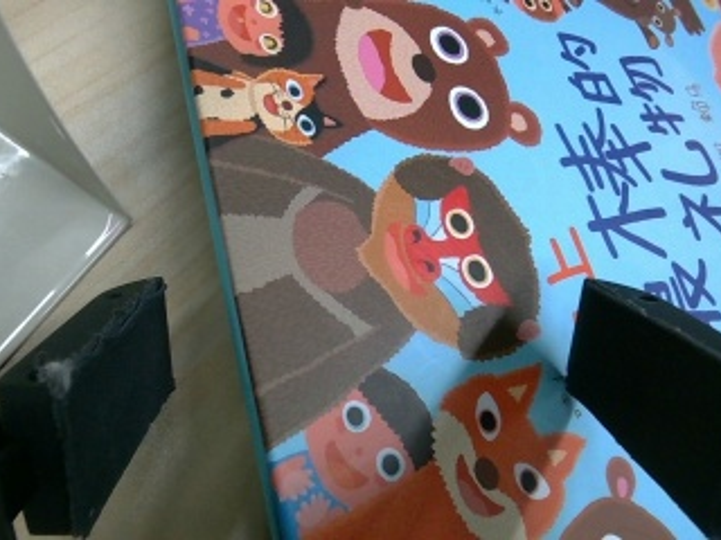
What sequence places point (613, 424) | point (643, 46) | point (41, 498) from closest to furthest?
point (41, 498) → point (613, 424) → point (643, 46)

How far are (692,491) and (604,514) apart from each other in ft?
0.108

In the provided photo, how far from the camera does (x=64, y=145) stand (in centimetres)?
9.5

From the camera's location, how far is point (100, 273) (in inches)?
4.05

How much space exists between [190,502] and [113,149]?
3.21 inches

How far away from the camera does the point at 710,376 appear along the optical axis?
0.070 meters

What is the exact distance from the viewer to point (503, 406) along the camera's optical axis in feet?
0.333

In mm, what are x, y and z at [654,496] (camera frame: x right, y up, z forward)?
(62, -48, 106)

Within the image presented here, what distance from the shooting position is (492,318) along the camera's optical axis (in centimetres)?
10.7

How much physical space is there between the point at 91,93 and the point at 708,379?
0.441 ft

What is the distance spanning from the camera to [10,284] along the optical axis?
0.310ft

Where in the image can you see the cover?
(526, 169)

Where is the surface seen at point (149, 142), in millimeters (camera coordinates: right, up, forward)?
(-52, 31, 116)

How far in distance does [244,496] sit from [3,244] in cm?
7.3

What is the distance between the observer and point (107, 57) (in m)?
0.118

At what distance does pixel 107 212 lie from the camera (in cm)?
10.7

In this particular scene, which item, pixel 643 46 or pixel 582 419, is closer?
pixel 582 419

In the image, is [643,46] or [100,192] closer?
[100,192]
